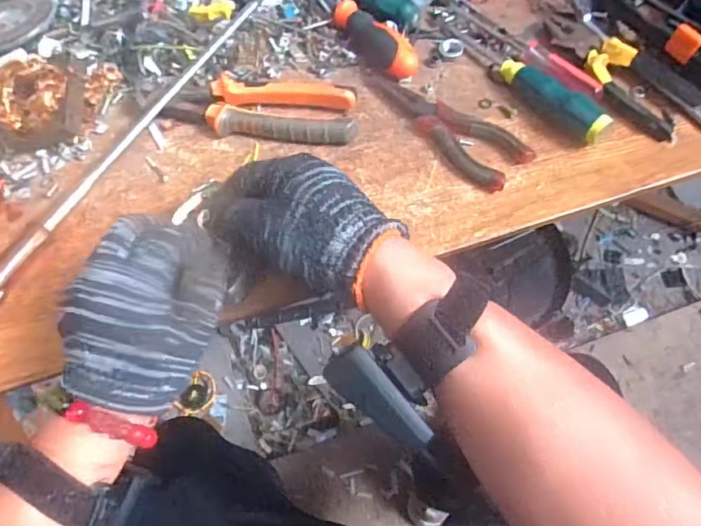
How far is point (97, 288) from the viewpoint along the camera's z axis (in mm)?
312

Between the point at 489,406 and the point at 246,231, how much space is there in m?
0.17

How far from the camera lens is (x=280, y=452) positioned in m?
1.05

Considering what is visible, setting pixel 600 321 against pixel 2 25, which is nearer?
pixel 2 25

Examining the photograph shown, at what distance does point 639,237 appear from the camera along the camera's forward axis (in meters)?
1.24

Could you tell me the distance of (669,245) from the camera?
122.5cm

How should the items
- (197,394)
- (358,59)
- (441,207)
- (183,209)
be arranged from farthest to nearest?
(197,394), (358,59), (441,207), (183,209)

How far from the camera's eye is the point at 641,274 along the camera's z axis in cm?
120.0

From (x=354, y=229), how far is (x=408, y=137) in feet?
0.63

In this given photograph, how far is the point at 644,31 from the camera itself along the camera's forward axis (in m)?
0.48

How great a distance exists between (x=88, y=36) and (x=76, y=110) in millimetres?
130

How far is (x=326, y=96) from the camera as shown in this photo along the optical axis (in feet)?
1.56

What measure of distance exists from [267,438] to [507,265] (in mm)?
633

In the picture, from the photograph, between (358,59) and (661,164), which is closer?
(661,164)

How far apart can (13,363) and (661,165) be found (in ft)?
1.76

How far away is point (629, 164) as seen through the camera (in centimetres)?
44.4

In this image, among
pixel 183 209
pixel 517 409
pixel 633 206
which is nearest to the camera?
pixel 517 409

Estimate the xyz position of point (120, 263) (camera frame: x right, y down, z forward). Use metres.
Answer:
(-0.137, 0.000, 0.319)

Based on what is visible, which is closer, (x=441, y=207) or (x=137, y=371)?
(x=137, y=371)

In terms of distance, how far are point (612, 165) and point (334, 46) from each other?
275 mm

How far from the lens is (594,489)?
24.8 cm

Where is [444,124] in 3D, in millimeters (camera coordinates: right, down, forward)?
(80, -117, 453)

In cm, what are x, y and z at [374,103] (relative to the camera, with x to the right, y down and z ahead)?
(2.2, -14.7, 49.2)
